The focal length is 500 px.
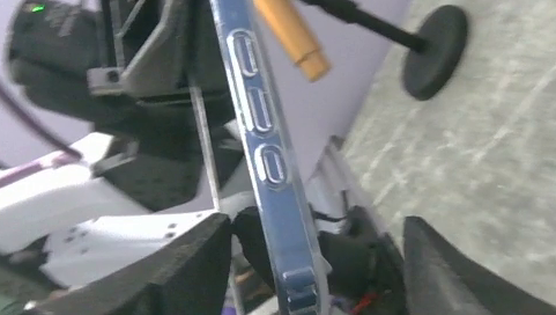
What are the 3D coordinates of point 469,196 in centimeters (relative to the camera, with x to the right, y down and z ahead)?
(16.5, 3.3, 41.5)

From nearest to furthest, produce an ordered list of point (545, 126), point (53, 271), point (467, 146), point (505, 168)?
1. point (545, 126)
2. point (505, 168)
3. point (467, 146)
4. point (53, 271)

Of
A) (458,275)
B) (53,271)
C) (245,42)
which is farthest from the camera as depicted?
(53,271)

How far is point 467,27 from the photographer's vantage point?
1.654 feet

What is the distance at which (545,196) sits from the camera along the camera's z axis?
33.4 cm

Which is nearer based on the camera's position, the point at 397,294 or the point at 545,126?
the point at 545,126

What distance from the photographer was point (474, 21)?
19.70 inches

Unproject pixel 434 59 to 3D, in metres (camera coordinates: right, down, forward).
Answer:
(0.166, -0.104, 0.519)

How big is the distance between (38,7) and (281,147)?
254mm

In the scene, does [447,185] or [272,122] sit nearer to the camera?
[272,122]

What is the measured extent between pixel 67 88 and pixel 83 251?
234 millimetres

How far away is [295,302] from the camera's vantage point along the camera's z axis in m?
0.101

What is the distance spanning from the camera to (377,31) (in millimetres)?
529

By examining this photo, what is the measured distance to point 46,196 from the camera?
415 millimetres

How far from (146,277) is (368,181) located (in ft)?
1.776

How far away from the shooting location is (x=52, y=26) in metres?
0.301

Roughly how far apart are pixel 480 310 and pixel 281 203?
4.6cm

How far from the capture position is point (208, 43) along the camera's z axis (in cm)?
20.9

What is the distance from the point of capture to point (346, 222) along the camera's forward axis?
0.604 metres

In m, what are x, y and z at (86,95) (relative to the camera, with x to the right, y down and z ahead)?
(-0.114, -0.037, 0.316)

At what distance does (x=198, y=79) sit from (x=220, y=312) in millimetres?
115

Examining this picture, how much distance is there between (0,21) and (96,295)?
68.6 centimetres

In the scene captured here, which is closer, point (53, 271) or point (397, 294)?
point (397, 294)
